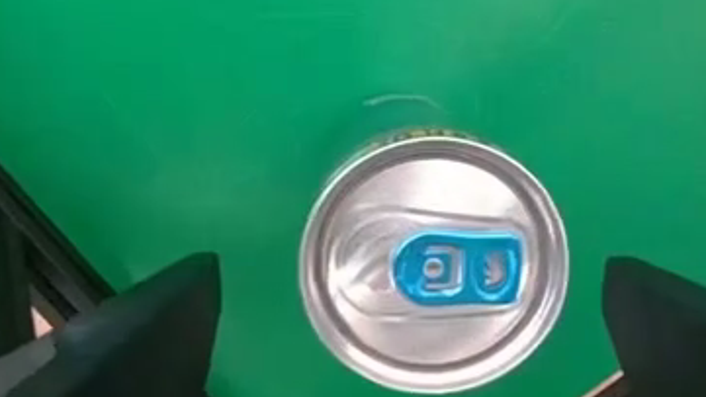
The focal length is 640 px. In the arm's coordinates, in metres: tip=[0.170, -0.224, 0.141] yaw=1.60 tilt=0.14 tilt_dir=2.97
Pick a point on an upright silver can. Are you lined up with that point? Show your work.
Upright silver can: at (435, 264)
Spot straight below the gripper: (412, 273)
Error right in the picture ≈ 0.004 m
Error up in the picture ≈ 0.002 m
Picture right, in the arm's axes = (cos(yaw), sin(yaw)) = (cos(1.60), sin(1.60)) = (-0.029, 1.000)
Picture up, in the arm's axes = (-sin(yaw), cos(yaw)) = (-1.000, -0.029)
Move = error right × picture right + error up × picture up = 0.004 × (-0.029, 1.000) + 0.002 × (-1.000, -0.029) = (-0.002, 0.004) m
Target = tip + move = (0.170, -0.224) + (-0.002, 0.004) = (0.168, -0.220) m
Length of the move = √((-0.002)² + 0.004²) = 0.004 m
Lined up (within 0.02 m)? 0.004 < 0.02, so yes
